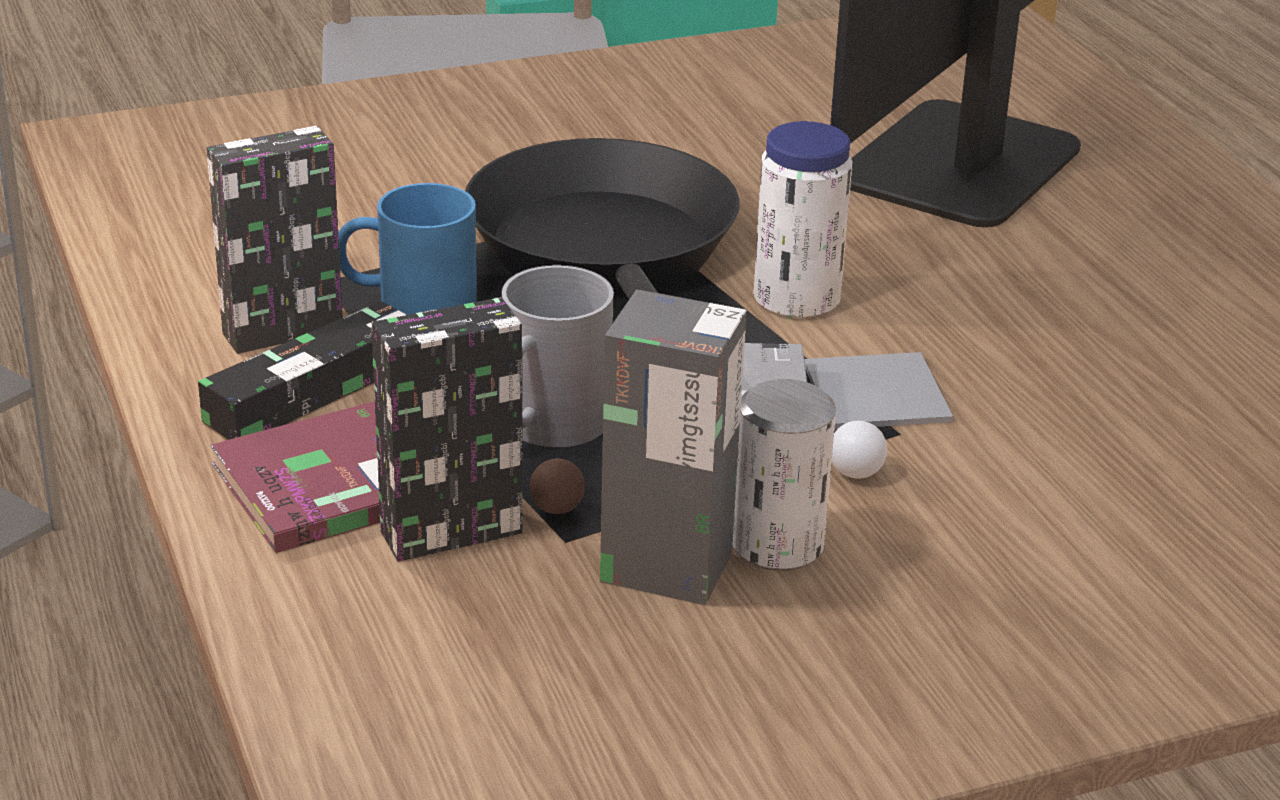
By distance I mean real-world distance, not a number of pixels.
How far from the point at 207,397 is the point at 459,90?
0.645m

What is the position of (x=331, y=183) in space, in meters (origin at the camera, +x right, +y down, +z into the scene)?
(-0.242, -0.170, 1.749)

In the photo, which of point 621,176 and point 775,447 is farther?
point 621,176

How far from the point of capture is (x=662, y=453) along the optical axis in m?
1.468

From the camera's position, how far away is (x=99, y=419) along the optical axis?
11.007ft

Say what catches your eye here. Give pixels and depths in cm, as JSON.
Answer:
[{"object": "monitor", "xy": [931, 137], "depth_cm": 213.8}, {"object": "mug", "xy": [561, 352], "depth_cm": 163.8}]

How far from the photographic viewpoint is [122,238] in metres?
1.945

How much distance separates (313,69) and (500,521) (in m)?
3.034

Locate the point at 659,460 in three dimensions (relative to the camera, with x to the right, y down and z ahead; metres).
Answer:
(0.013, 0.040, 1.472)

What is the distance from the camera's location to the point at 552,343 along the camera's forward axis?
64.31 inches

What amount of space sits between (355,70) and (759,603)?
1.991 meters

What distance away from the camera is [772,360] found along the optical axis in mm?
1741

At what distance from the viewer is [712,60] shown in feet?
7.560

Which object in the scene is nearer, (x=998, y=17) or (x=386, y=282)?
(x=386, y=282)

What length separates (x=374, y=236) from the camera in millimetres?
1960

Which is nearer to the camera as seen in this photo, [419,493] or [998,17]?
[419,493]

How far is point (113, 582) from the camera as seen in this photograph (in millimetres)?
3014

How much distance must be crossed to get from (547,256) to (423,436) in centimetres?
36.9
